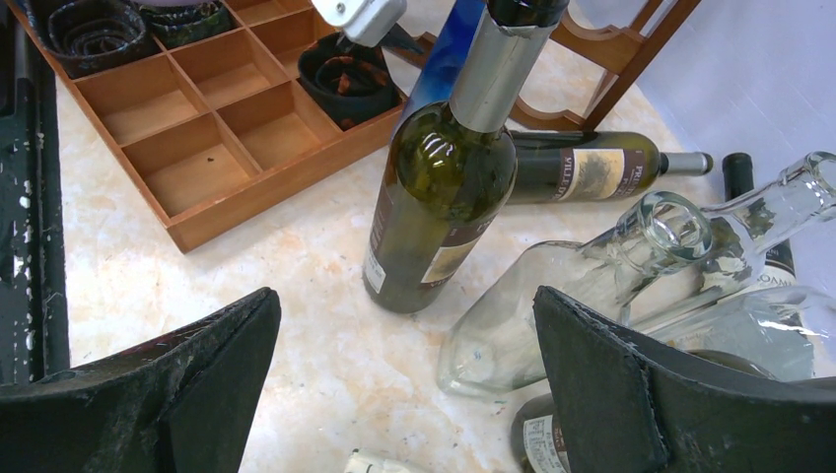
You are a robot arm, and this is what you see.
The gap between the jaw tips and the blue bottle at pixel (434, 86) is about 33.0 cm.
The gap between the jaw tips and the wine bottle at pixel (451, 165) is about 9.2 cm.
